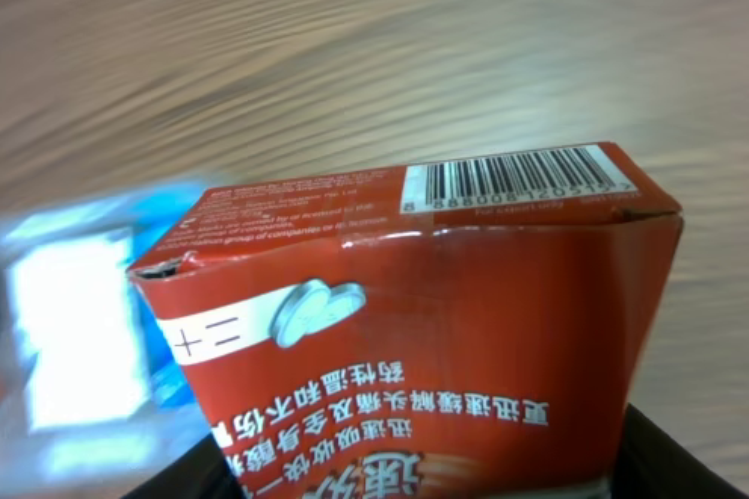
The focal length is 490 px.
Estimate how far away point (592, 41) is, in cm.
28.9
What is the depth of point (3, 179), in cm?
37.0
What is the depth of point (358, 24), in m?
0.317
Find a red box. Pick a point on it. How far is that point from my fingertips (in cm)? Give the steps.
Where the fingertips would meet: pixel (435, 405), depth ≈ 9.5 cm
Red box: pixel (405, 307), depth ≈ 5.6 cm
Forward = object depth − fingertip depth = 5.6 − 9.5 = -3.9 cm
Right of the fingertips ≈ -0.3 cm
Down from the fingertips ≈ -2.5 cm
Total distance = √(forward² + right² + down²) = √((-3.9)² + (-0.3)² + (-2.5)²) = 4.6 cm
